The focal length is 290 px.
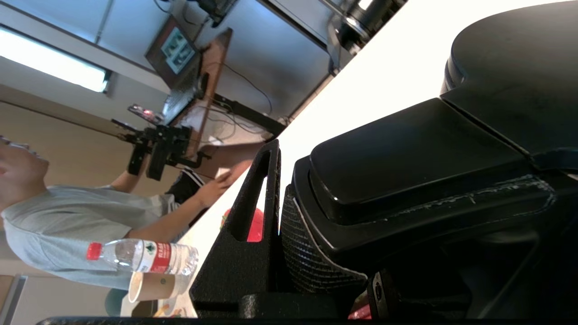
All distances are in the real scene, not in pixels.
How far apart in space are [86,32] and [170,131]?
82.1cm

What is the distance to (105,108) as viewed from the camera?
343.8 cm

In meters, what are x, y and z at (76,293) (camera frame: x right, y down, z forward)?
(-1.330, 0.793, 1.804)

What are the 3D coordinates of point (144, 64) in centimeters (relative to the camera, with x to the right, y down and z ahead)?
(-78.4, -55.0, 157.8)

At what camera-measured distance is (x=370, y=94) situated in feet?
1.288

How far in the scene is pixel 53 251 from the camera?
839mm

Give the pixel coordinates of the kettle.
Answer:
(420, 157)

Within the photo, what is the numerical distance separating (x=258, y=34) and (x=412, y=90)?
56.56 inches

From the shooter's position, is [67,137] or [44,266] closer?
[44,266]

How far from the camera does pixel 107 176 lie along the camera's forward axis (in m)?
2.548

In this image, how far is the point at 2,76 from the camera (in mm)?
2741

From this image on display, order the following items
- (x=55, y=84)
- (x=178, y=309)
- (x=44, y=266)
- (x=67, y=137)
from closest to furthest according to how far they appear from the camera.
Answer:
(x=178, y=309) < (x=44, y=266) < (x=67, y=137) < (x=55, y=84)

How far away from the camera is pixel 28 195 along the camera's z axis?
3.095 feet

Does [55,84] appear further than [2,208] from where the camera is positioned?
Yes

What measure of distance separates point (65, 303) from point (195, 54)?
5.526 ft

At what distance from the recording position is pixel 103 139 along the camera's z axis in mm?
2874

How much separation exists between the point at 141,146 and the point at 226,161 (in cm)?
40.1

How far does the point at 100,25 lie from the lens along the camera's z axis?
1378mm
